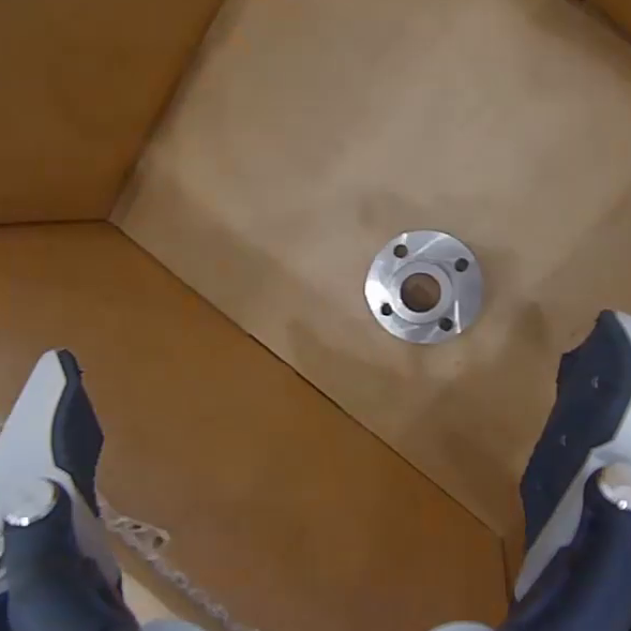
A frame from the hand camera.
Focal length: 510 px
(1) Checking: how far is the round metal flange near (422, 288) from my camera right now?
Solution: About 253mm.
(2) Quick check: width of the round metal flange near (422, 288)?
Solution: About 57mm.
